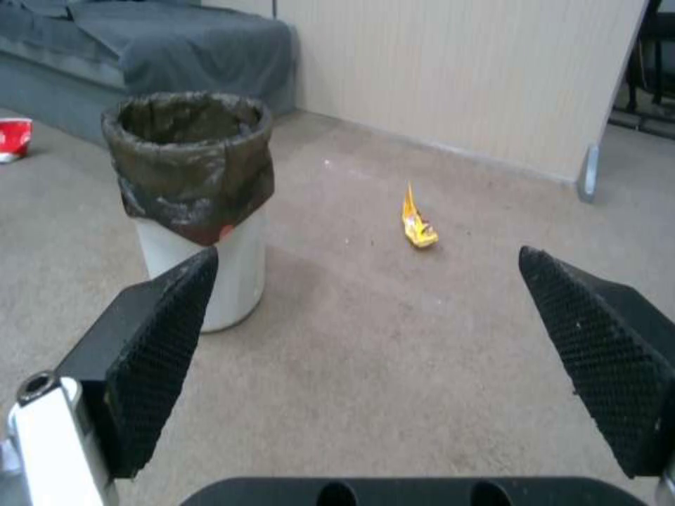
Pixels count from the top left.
The picture puts the surface at (506, 136) at a depth of 135.3 centimetres.
The depth of the surface at (594, 29) is 111.0 centimetres.
The surface at (297, 144) appears at a camera distance of 138.0 centimetres.
